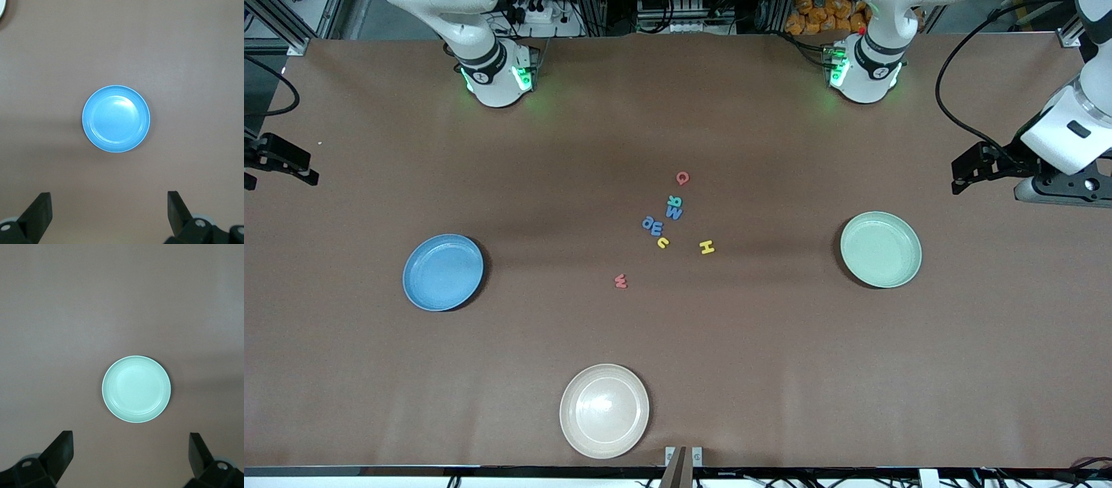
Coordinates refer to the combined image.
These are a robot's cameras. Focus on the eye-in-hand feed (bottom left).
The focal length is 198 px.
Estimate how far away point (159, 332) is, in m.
0.575
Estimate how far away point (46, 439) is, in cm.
61.8
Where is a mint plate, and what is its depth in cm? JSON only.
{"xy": [135, 389], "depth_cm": 59.2}
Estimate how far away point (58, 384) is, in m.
0.596
